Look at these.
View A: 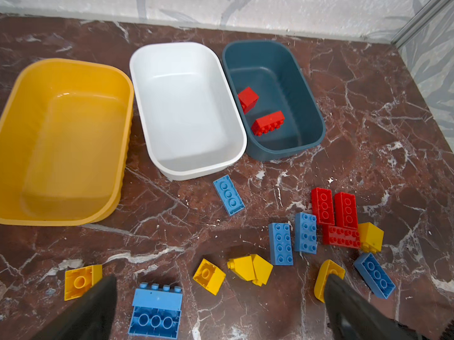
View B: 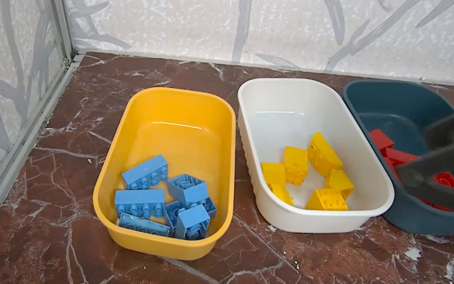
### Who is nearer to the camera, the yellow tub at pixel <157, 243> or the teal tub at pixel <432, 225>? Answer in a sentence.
It's the yellow tub.

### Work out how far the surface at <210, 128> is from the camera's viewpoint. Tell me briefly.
About 52.3 centimetres.

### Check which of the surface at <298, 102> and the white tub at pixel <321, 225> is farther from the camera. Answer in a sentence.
The surface at <298, 102>, it's more distant.

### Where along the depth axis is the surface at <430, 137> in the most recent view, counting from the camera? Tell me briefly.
Looks like 26.7 centimetres.

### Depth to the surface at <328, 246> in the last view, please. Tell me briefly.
Roughly 43.0 centimetres from the viewpoint.

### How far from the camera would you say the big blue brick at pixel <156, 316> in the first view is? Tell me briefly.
28.1 centimetres.

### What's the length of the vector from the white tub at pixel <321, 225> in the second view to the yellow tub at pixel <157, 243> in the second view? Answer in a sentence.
It comes to 20.1 centimetres.

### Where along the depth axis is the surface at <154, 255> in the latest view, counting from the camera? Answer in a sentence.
That's 37.6 centimetres.

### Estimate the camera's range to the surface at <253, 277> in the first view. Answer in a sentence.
I'd say 32.0 centimetres.

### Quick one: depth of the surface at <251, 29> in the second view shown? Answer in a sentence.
I'd estimate 67.4 centimetres.

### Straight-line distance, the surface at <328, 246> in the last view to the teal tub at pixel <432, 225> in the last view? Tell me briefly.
About 12.3 centimetres, straight-line.

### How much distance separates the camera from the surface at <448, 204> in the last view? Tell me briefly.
About 19.6 centimetres.

